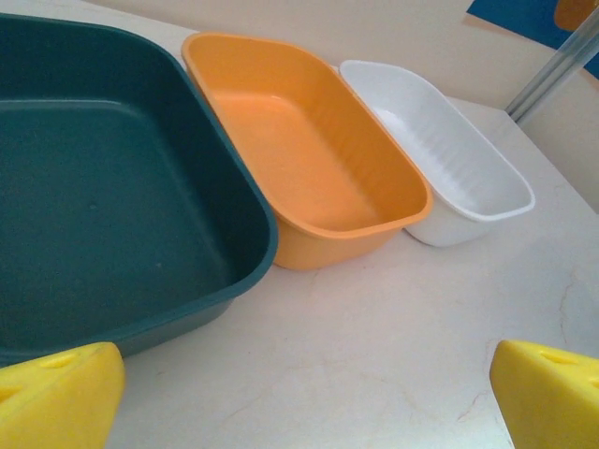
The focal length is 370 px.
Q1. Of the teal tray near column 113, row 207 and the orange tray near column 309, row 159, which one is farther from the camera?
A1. the orange tray

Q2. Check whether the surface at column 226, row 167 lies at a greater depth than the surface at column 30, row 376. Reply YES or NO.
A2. YES

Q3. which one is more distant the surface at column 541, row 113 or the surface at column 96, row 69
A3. the surface at column 541, row 113

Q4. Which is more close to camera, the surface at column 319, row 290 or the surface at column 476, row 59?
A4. the surface at column 319, row 290

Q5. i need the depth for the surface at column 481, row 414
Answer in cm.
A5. approximately 27.2 centimeters

